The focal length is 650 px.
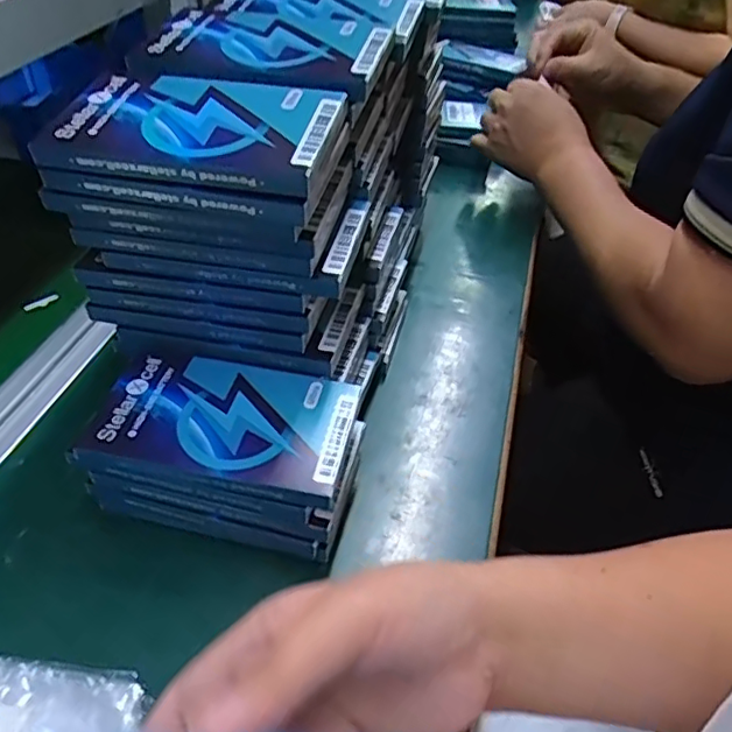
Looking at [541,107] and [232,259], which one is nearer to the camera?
[232,259]

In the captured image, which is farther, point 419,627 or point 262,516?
point 262,516

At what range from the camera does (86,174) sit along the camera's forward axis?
11.93 inches

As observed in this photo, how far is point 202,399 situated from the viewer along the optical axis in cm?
35.2

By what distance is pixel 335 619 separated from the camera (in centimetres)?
21.0

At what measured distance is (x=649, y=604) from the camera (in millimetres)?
272

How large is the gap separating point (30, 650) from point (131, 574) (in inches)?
2.22

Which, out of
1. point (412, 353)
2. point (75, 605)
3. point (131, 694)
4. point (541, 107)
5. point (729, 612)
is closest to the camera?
point (729, 612)

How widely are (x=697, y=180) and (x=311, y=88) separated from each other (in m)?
0.271

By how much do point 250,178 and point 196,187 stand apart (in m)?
0.027

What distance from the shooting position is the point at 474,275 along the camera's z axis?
575mm

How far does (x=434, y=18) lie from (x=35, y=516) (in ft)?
1.344

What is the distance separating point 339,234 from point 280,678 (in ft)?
0.768

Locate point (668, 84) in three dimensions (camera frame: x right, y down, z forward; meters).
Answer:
(0.324, -0.302, 0.698)

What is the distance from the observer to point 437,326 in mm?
510

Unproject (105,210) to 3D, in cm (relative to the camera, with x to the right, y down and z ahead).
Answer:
(-12.9, -7.7, 32.3)

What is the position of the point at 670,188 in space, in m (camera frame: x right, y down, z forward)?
(0.220, -0.128, 0.471)

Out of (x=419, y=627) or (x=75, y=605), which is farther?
(x=75, y=605)

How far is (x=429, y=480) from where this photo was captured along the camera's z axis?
1.312ft

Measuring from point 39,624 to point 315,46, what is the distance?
33.3 cm

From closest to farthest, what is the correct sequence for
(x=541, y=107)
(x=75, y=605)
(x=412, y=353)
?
(x=75, y=605) → (x=412, y=353) → (x=541, y=107)

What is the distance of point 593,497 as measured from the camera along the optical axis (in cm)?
63.8

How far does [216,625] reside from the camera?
0.330m
